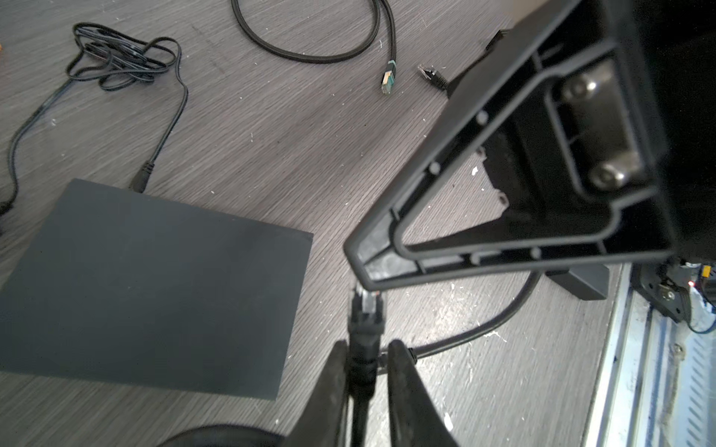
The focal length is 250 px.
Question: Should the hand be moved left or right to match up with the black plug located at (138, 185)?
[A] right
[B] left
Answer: B

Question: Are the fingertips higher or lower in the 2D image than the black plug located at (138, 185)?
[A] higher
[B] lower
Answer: B

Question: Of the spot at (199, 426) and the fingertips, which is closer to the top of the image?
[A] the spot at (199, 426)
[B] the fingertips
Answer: B

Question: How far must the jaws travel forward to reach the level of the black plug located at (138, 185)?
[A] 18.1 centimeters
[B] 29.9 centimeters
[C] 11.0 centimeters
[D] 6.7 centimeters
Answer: C

